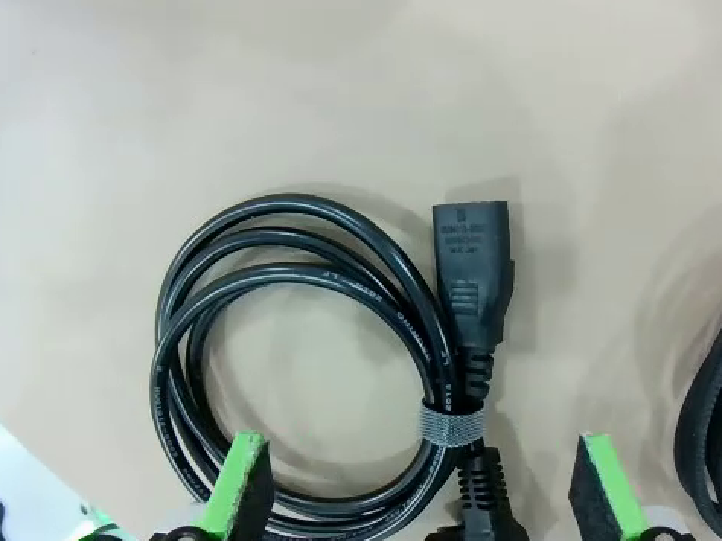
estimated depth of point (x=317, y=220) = 7.3 in
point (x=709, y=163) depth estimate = 5.6 in
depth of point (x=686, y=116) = 5.6 in
